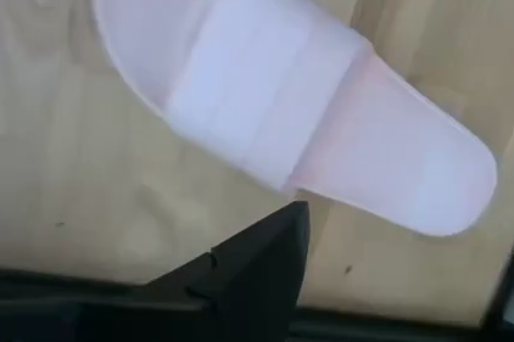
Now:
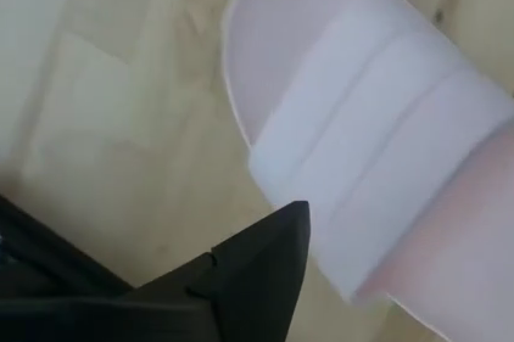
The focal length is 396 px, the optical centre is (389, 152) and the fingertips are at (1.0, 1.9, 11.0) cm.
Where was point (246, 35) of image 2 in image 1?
[121, 5]
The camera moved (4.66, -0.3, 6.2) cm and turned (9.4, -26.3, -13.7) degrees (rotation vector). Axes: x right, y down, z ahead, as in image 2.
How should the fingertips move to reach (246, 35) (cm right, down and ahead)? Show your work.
In image 1: (121, 5)
Lens distortion: small
With the camera's turn undone = (121, 5) rotated by (-9.4, 26.3, 13.7) degrees = (366, 63)
Disparity in x = 366 - 246 = 120 px
Pixels from centre = 366 - 389 = -23 px
Depth = (focal length * move right - pixels from centre * move ahead) / disparity = (396 * 4.66 - (-23) * 6.2) / 120 = (1845.36 - (-142.6)) / 120 = 1987.96 / 120 = 16.6 cm
Right of the camera = (x - centre x) * depth / focal length = (246 - 389) * 16.6 / 396 = -6.0 cm
Down from the camera = (y - centre y) * depth / focal length = (35 - 152) * 16.6 / 396 = -4.9 cm
Offset = (right, down, depth) - fingertips = (-6.0, -4.9, 16.6) - (1.0, 1.9, 11.0) = (-7.0, -6.8, 5.6) cm
Between the fingers? no
